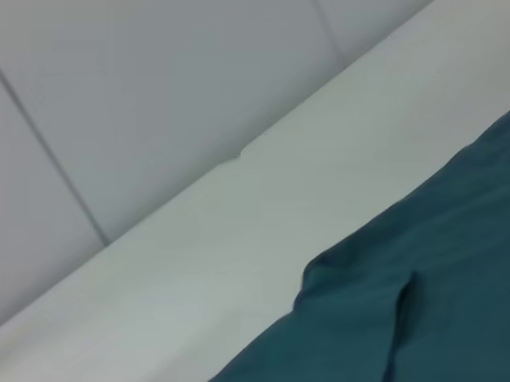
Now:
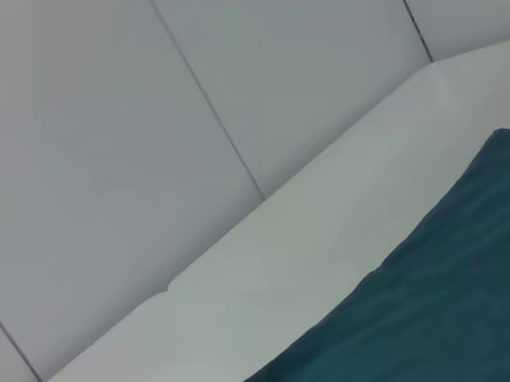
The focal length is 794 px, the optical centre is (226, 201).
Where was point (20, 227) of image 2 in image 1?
[90, 83]
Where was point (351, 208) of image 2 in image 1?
[444, 78]
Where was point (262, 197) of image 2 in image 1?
[342, 65]
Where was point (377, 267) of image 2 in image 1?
[473, 141]
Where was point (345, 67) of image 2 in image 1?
out of view
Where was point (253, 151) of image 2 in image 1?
[337, 14]
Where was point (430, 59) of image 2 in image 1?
out of view
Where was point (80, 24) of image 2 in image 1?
out of view
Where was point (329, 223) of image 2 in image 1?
[418, 94]
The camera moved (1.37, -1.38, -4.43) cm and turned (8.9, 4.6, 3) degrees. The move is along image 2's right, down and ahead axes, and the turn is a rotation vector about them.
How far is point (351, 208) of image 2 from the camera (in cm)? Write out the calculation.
Match in image 1: (444, 78)
Lens distortion: small
With the camera's turn undone = (444, 78) rotated by (-8.9, -4.6, -3) degrees = (371, 194)
Parallax in x = 371 - 351 = 20 px
Pixels from centre = 371 - 226 = 145 px
Depth = (focal length * move right - pixels from centre * move ahead) / parallax = (794 * 1.37 - 145 * (-4.43)) / 20 = (1087.78 - (-642.35)) / 20 = 1730.13 / 20 = 86.5 cm
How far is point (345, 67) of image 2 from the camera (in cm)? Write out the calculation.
Match in image 1: out of view, so can't triangulate
Depth: about 117.6 cm
